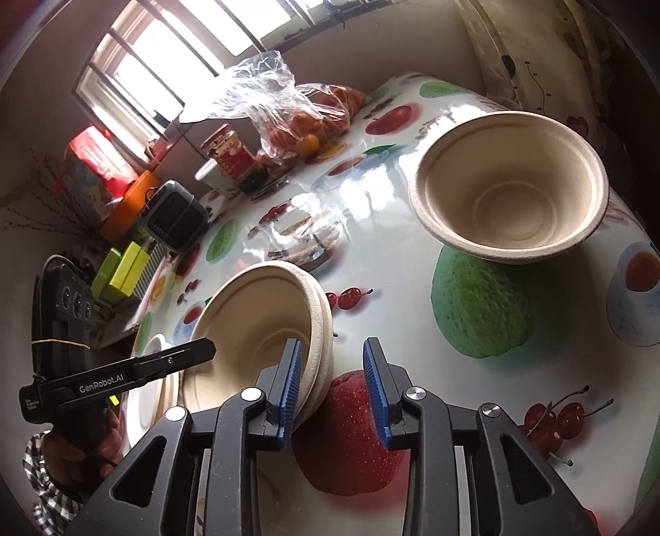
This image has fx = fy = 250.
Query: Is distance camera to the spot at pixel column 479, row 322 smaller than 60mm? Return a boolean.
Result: false
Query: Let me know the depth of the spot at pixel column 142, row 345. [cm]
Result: 38.2cm
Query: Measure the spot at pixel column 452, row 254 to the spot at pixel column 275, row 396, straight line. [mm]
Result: 145mm
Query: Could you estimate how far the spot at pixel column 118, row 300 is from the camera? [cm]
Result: 58.4cm
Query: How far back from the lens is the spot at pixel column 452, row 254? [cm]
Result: 16.1cm
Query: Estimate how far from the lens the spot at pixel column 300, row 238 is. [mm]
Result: 268mm
